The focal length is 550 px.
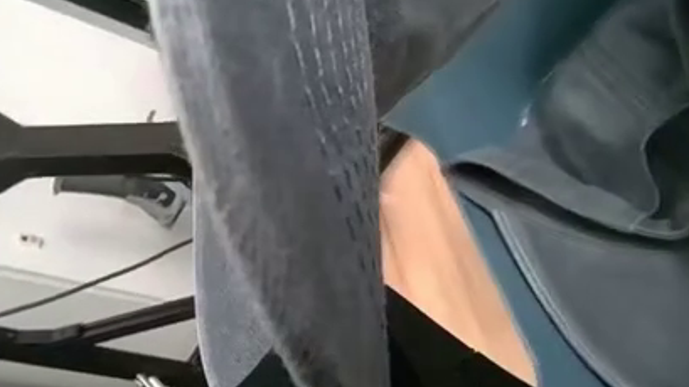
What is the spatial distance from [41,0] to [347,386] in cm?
385.0

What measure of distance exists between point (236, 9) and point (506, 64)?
0.30 meters

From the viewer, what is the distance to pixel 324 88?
0.07 meters

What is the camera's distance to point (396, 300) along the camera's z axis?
9.5 cm

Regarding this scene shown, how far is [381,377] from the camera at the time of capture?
7.3 cm

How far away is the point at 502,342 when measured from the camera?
35.6 cm

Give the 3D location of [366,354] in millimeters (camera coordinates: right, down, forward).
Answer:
(3, 21, 72)

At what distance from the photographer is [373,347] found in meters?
0.07

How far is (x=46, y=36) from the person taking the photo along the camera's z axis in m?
3.19

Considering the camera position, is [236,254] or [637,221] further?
[637,221]

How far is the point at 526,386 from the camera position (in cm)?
6.6

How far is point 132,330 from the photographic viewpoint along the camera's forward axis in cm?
65.4

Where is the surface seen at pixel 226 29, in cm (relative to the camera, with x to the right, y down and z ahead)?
(-1.4, -1.9, 6.4)

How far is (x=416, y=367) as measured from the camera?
70 mm

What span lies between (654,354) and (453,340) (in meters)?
0.20

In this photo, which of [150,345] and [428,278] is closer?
[428,278]

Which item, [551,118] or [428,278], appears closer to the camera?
[551,118]

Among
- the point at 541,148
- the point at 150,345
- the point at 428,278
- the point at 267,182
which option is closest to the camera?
the point at 267,182

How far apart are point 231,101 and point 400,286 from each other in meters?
0.42

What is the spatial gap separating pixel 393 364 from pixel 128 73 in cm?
366.2

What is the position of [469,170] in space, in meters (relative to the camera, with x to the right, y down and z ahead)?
(0.069, -0.012, 0.311)

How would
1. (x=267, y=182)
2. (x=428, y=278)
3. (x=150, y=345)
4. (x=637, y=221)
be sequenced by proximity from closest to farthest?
(x=267, y=182) < (x=637, y=221) < (x=428, y=278) < (x=150, y=345)
